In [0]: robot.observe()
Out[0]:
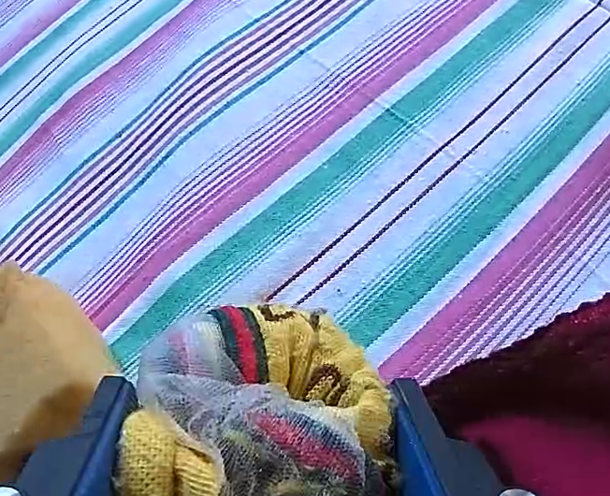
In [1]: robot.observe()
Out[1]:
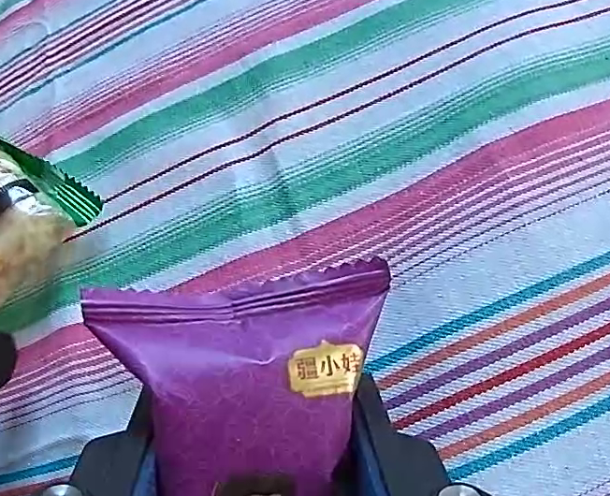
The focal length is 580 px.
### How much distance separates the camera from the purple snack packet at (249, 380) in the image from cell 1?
Roughly 91mm

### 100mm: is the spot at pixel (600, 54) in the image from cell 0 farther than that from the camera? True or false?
True

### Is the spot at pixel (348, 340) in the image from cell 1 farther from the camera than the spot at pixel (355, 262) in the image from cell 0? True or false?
False

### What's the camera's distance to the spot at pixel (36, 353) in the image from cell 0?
Roughly 139mm

